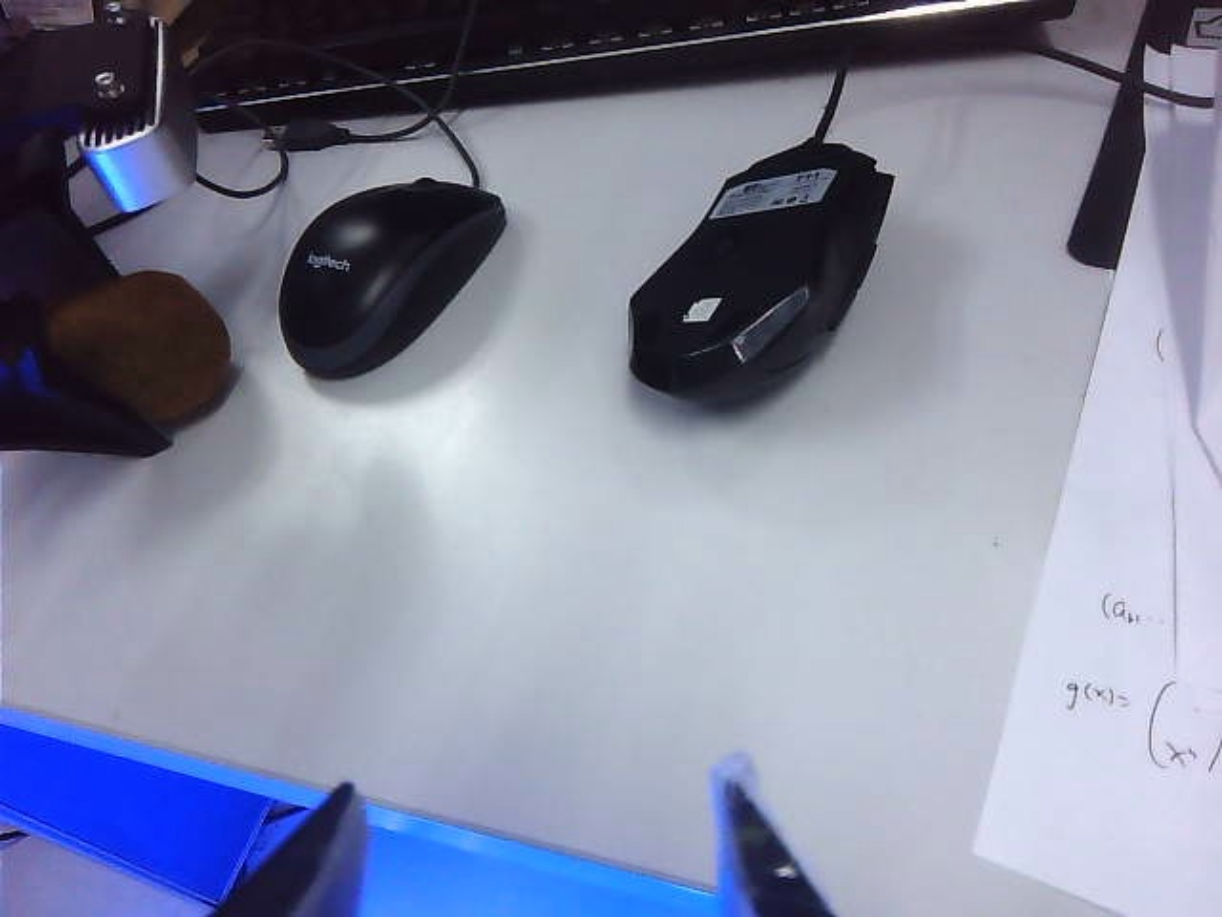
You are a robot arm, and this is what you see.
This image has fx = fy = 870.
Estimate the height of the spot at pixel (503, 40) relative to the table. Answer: around 1.1 in
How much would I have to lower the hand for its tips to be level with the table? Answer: around 5.0 in
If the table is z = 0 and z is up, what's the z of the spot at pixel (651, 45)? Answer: around 1.0 in
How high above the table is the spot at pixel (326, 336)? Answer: around 0.8 in
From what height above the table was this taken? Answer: around 8.7 in
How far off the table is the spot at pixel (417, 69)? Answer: around 0.9 in
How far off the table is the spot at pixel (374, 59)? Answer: around 1.0 in
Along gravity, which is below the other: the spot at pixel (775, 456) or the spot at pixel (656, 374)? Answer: the spot at pixel (775, 456)
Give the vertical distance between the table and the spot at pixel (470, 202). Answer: around 0.9 in
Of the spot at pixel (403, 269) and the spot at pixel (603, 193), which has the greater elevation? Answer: the spot at pixel (403, 269)
